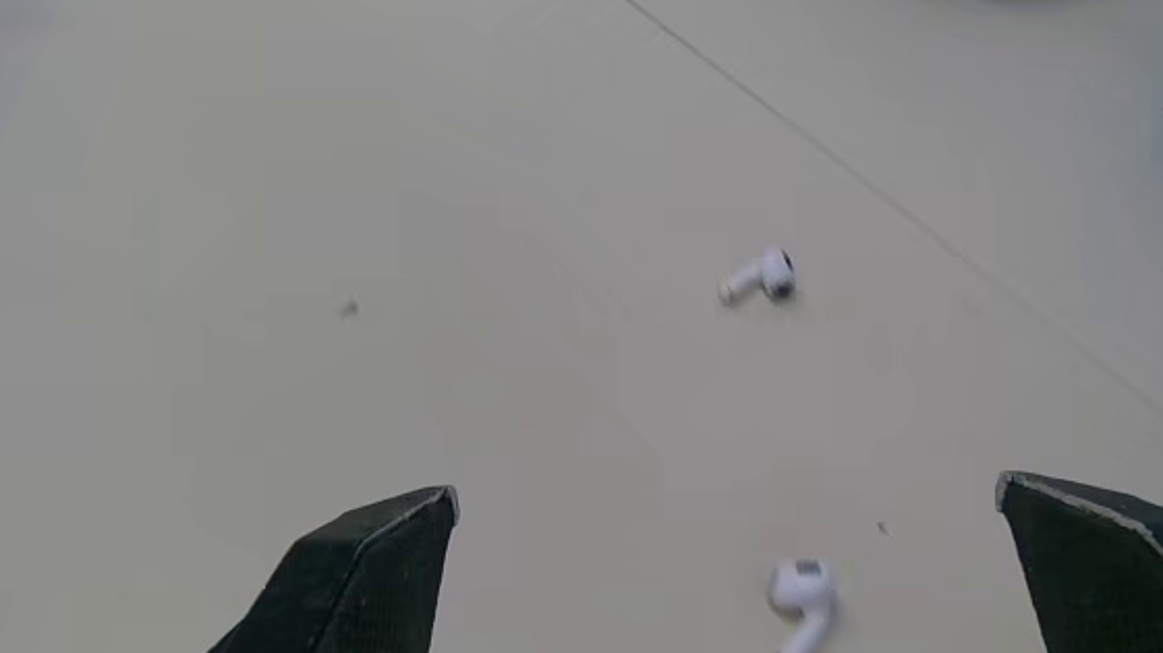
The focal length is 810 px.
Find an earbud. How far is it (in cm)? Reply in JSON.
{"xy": [772, 272], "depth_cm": 29.6}
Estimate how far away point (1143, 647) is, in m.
0.073
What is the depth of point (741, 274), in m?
0.300
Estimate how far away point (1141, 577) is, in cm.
7.4
